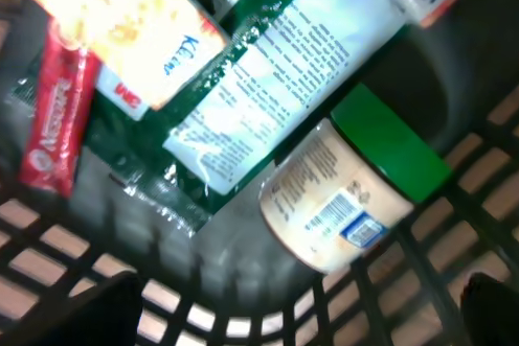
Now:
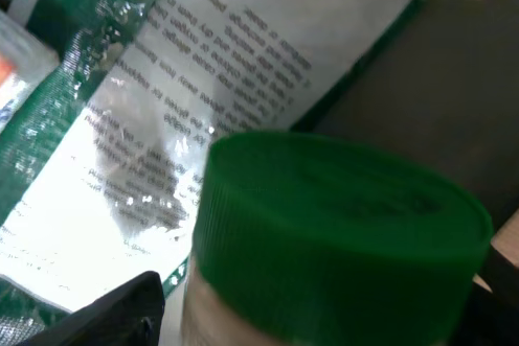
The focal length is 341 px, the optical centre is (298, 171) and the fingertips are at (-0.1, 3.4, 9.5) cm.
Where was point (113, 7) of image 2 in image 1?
[259, 18]
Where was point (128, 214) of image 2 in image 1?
[243, 124]
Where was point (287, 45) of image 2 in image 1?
[338, 43]
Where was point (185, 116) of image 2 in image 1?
[283, 73]
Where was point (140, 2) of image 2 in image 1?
[272, 16]
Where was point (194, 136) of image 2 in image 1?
[285, 84]
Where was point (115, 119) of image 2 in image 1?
[248, 72]
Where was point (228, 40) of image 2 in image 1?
[309, 38]
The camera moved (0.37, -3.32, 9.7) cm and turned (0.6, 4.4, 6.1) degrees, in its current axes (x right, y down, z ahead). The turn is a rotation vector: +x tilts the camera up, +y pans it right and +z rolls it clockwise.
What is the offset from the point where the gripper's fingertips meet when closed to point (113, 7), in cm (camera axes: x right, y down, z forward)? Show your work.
In image 1: (259, 18)
Lens distortion: small
With the camera's turn undone = (259, 18) rotated by (-0.6, -4.4, -6.1) degrees = (216, 27)
Parallax in x = 216 − 113 = 103 px
Pixels from centre = 216 − 298 = -82 px
Depth = (focal length × move right − pixels from centre × move ahead) ÷ parallax = (341 × 0.37 − (-82) × 9.7) ÷ 103 = (126.17 − (-795.4)) ÷ 103 = 921.57 ÷ 103 = 8.9 cm
Right of the camera = (x − centre x) × depth ÷ focal length = (113 − 298) × 8.9 ÷ 341 = -4.8 cm
Down from the camera = (y − centre y) × depth ÷ focal length = (7 − 171) × 8.9 ÷ 341 = -4.3 cm
From the fingertips = (right, down, depth) − fingertips = (-4.8, -4.3, 8.9) − (-0.1, 3.4, 9.5) = (-4.7, -7.7, -0.6) cm
Between the fingers? no
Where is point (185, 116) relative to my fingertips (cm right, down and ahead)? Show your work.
In image 1: (283, 73)
Lens distortion: small
With the camera's turn undone = (283, 73) rotated by (-0.6, -4.4, -6.1) degrees = (247, 80)
Parallax in x = 247 − 185 = 62 px
Pixels from centre = 247 − 298 = -51 px
Depth = (focal length × move right − pixels from centre × move ahead) ÷ parallax = (341 × 0.37 − (-51) × 9.7) ÷ 62 = (126.17 − (-494.7)) ÷ 62 = 620.87 ÷ 62 = 10.0 cm
Right of the camera = (x − centre x) × depth ÷ focal length = (185 − 298) × 10.0 ÷ 341 = -3.3 cm
Down from the camera = (y − centre y) × depth ÷ focal length = (116 − 171) × 10.0 ÷ 341 = -1.6 cm
From the fingertips = (right, down, depth) − fingertips = (-3.3, -1.6, 10.0) − (-0.1, 3.4, 9.5) = (-3.2, -5.0, 0.5) cm
Between the fingers? no
